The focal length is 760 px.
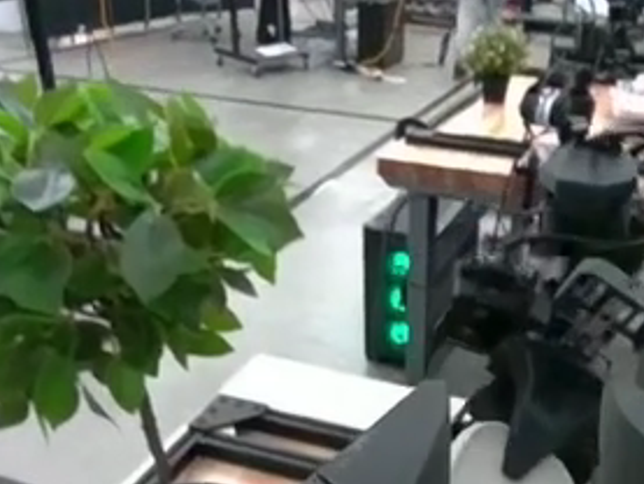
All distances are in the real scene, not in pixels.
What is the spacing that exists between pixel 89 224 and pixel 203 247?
0.187ft

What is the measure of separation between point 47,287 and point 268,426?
49.3cm

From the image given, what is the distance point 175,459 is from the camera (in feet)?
2.532

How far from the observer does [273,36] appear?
6.461 metres

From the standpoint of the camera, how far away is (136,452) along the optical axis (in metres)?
2.226

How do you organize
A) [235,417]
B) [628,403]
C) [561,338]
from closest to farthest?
[628,403] → [561,338] → [235,417]

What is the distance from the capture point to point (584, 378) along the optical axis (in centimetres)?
41.6

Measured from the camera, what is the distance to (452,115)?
210.2 cm

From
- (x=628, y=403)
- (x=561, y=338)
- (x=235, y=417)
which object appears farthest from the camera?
(x=235, y=417)

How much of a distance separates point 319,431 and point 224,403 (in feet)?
0.372

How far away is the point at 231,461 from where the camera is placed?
2.562 feet

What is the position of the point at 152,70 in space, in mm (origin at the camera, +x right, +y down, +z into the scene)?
(-1178, -1224, 5858)

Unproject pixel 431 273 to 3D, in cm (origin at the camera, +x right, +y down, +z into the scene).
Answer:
(29.8, 8.4, 201.6)

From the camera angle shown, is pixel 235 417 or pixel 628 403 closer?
pixel 628 403

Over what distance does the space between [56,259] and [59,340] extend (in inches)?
2.02

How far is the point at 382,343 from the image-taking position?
2433 mm

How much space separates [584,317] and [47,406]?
0.292 meters

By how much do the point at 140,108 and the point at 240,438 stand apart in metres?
0.462

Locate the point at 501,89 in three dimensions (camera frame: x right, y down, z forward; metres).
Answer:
(0.544, -0.461, 2.251)

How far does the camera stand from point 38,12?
4429 millimetres

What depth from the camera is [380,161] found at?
1.823 metres
